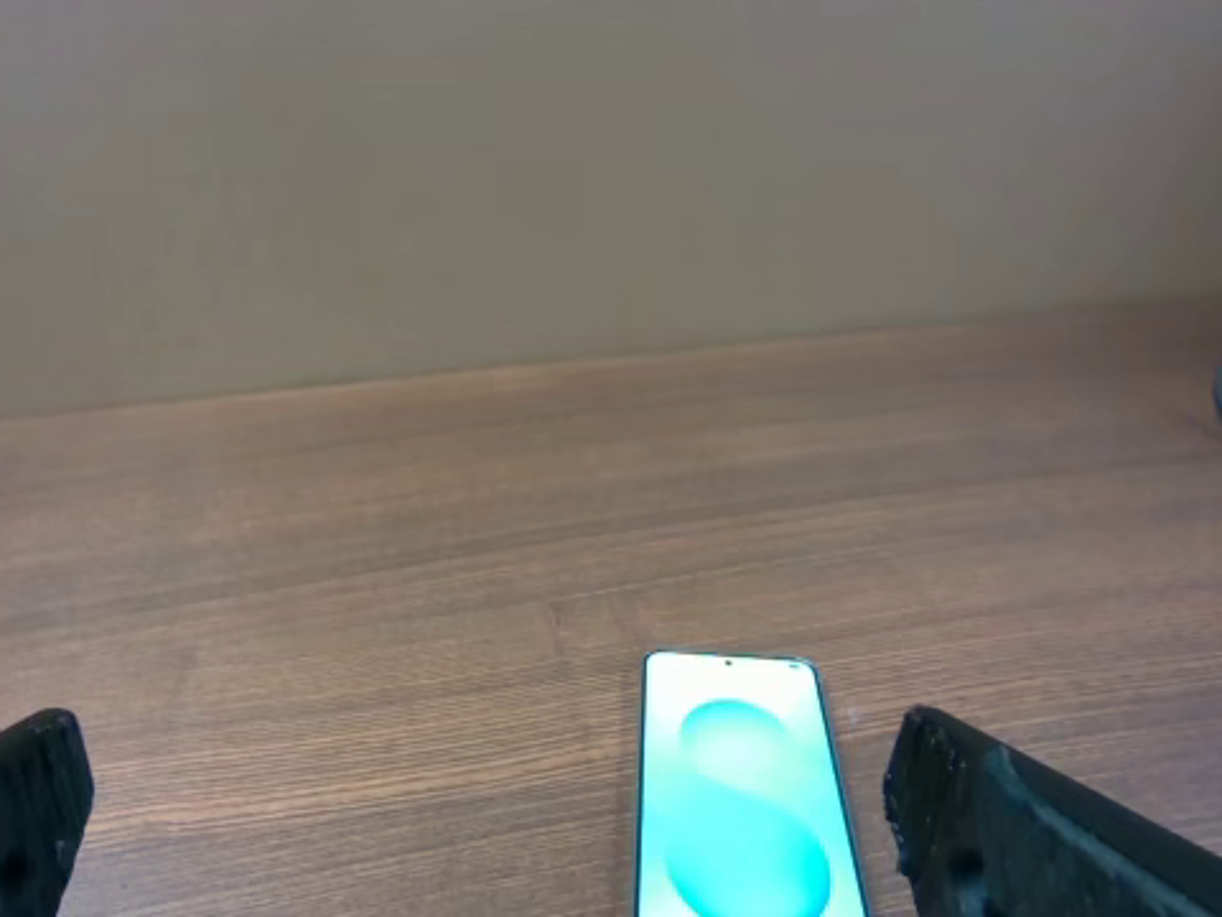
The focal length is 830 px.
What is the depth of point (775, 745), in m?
0.301
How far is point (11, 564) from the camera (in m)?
0.442
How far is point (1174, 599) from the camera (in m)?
0.371
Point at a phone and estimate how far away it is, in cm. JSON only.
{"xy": [744, 844], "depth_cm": 26.7}
